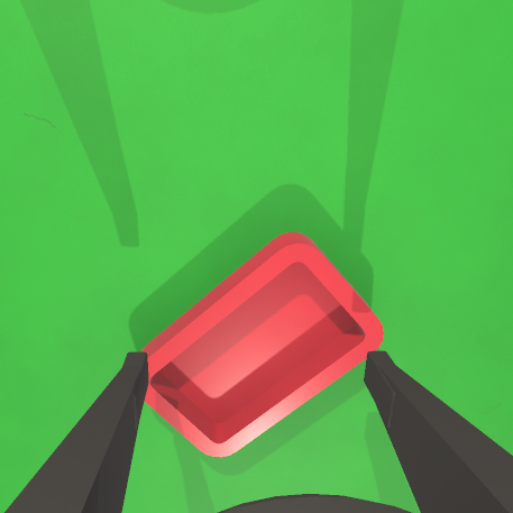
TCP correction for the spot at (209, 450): left 1.9 cm; down 5.7 cm
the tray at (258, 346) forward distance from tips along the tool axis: 3.1 cm
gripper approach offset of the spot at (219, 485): 3.4 cm
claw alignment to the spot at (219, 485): left 1.5 cm; down 9.5 cm
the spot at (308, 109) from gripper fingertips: 10.1 cm
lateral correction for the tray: right 0.4 cm
